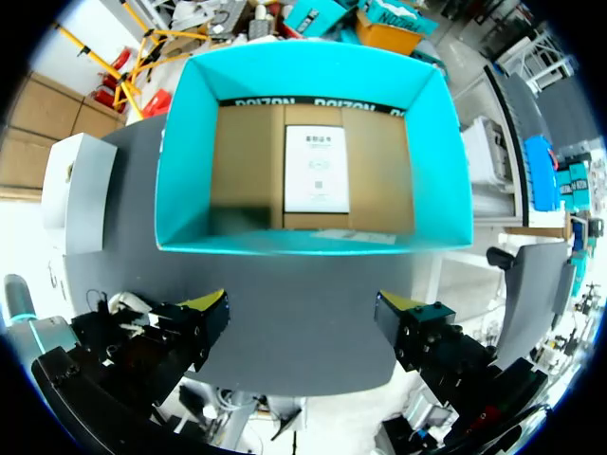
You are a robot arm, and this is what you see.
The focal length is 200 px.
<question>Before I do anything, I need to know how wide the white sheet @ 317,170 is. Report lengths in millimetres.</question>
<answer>112 mm.</answer>
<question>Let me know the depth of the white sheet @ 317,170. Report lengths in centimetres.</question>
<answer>34.7 cm.</answer>
